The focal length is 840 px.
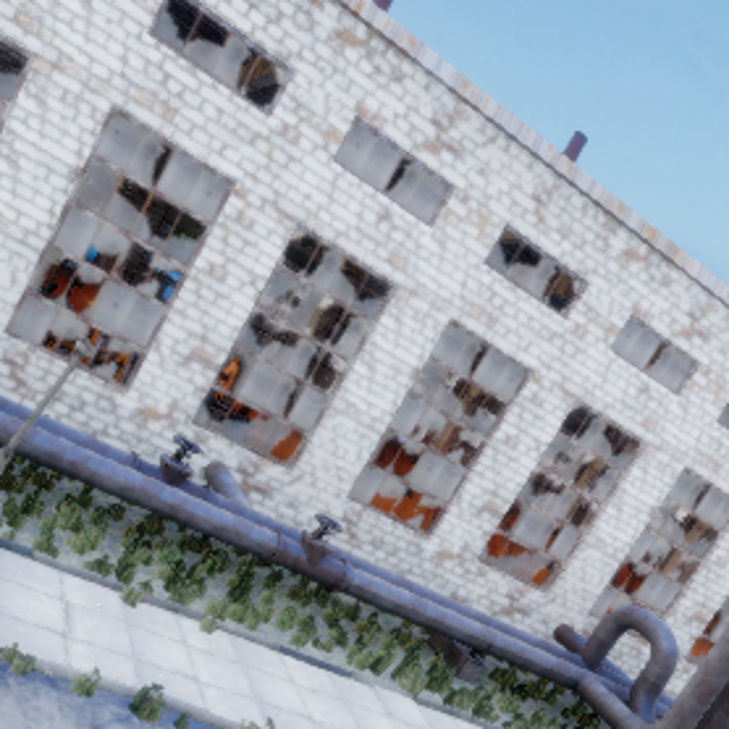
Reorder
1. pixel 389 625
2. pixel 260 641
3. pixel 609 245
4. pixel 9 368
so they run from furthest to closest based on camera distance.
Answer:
1. pixel 609 245
2. pixel 389 625
3. pixel 9 368
4. pixel 260 641

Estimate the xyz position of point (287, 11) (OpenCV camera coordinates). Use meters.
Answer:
(-1.67, -6.98, 18.35)

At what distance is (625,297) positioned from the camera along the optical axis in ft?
74.9

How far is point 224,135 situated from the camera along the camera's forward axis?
1834cm

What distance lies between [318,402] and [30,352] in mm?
41616

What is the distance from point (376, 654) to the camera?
629 inches

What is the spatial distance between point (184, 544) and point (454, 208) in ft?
33.1

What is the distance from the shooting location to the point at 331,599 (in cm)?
1859

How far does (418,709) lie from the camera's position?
14739 millimetres

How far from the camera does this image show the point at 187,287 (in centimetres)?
1866

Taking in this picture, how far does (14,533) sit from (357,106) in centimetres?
1187

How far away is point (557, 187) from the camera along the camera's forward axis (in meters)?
21.4

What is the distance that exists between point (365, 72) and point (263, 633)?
12.0m

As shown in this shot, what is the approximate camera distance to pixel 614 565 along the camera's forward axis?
81.3 feet

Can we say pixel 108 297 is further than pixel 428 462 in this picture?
No

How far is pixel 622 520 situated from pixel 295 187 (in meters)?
13.4

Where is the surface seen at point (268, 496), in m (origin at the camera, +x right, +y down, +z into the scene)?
(-2.41, 3.34, 20.36)

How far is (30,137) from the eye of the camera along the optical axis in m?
17.0

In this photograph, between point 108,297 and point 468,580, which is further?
point 108,297

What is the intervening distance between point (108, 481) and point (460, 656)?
894 cm

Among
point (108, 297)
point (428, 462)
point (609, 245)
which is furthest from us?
point (428, 462)

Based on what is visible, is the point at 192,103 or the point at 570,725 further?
the point at 570,725

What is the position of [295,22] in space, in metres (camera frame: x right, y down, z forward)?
(-1.52, -6.81, 18.45)
